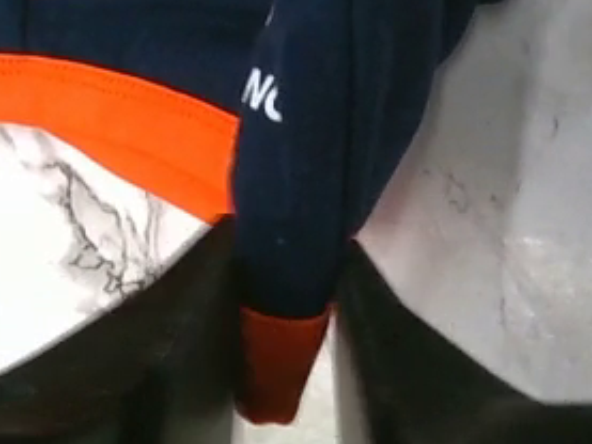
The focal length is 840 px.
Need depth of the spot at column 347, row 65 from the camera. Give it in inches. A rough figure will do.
5 in.

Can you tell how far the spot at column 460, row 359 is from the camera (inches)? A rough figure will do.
3 in.

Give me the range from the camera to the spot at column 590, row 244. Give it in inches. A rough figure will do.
7 in.

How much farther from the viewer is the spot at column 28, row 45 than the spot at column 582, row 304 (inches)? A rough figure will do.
1 in.

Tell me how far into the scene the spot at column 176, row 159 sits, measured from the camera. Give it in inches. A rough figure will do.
8 in.

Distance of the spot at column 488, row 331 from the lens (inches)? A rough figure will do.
7 in.

